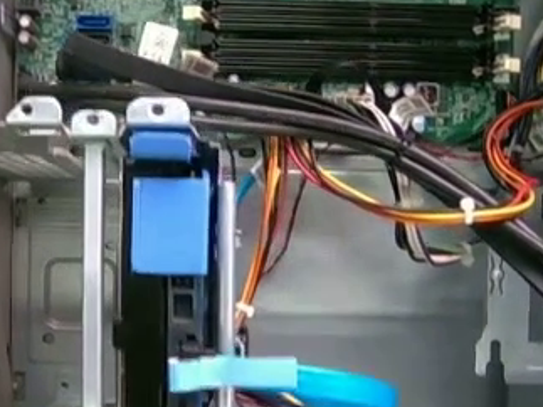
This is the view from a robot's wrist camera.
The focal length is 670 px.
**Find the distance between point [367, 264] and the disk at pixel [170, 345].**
18.3 cm

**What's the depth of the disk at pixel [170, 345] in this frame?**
18.5 cm

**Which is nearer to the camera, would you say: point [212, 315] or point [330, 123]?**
point [212, 315]

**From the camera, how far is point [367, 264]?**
35.0 cm

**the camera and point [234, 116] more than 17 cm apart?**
yes

